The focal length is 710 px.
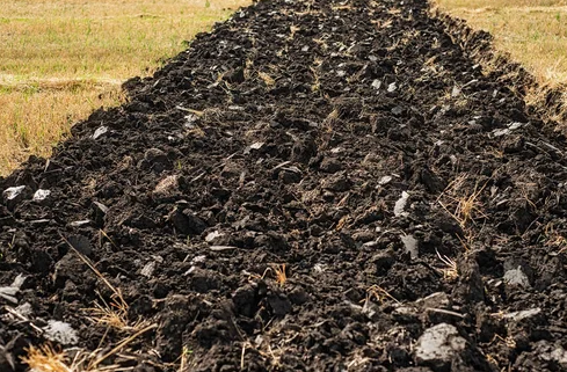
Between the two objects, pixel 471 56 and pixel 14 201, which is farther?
pixel 471 56

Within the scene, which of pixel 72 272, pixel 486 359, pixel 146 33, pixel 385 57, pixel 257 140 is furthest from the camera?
pixel 146 33

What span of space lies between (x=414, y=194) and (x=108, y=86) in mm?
6402

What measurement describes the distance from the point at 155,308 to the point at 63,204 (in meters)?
2.12

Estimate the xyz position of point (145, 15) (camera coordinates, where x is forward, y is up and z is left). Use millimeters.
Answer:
(20046, 4788, 3872)

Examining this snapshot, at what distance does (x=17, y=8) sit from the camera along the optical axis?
21763 millimetres

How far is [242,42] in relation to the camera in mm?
14084

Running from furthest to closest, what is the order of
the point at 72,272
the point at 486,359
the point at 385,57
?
the point at 385,57, the point at 72,272, the point at 486,359

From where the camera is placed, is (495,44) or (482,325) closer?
(482,325)

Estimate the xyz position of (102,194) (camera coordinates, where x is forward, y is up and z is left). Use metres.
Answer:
(6.59, -0.08, 1.67)

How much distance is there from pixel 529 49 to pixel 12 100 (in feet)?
28.6

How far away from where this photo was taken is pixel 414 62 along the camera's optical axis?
12.1 meters

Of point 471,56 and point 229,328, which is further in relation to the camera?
point 471,56

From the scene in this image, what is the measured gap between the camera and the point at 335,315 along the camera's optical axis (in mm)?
4397

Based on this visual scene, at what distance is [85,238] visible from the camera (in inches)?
216

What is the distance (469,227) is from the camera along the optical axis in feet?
19.2

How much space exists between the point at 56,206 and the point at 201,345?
8.76 ft

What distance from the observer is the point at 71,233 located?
570cm

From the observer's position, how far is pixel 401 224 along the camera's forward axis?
18.8ft

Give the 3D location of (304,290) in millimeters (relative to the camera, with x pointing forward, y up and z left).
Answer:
(4717, -699, -140)

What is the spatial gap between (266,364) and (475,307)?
56.9 inches

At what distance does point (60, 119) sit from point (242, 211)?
4.23m

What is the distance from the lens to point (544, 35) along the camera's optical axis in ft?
47.4
